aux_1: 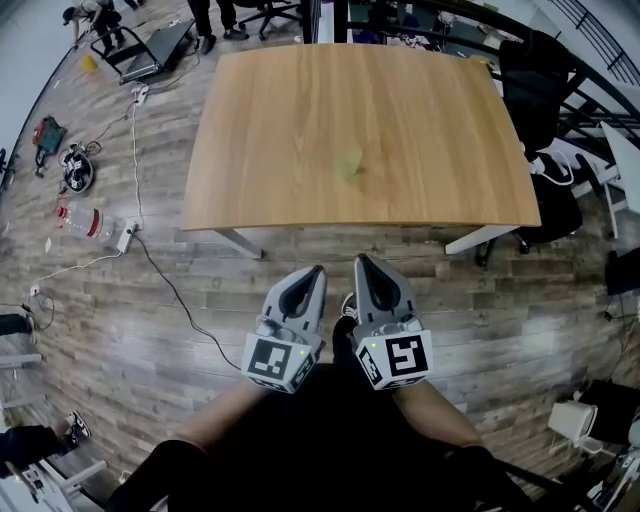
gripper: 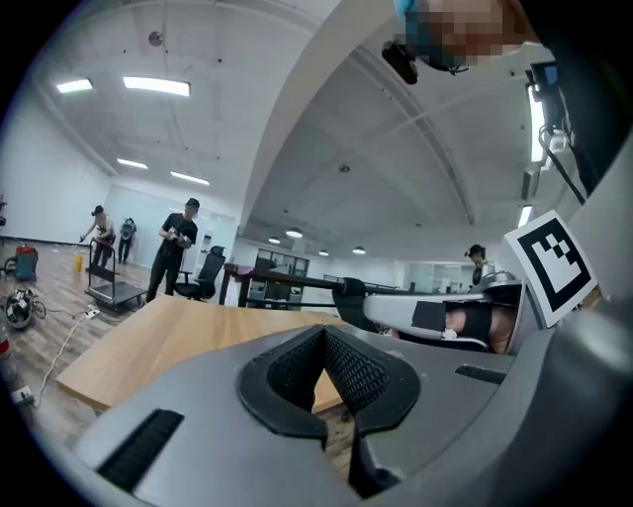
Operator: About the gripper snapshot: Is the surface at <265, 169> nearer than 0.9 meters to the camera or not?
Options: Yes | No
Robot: No
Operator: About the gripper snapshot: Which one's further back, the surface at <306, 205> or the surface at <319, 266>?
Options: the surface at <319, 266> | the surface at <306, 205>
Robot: the surface at <319, 266>
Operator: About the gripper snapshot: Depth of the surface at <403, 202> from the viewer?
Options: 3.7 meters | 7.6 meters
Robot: 3.7 meters
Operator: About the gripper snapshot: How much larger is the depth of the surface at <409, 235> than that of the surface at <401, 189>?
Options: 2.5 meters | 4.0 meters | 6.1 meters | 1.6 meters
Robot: 1.6 meters
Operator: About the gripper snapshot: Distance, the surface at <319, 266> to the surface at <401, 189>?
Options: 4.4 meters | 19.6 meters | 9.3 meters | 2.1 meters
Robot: 4.4 meters
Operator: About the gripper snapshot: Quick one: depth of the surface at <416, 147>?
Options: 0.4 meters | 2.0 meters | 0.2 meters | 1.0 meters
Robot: 2.0 meters
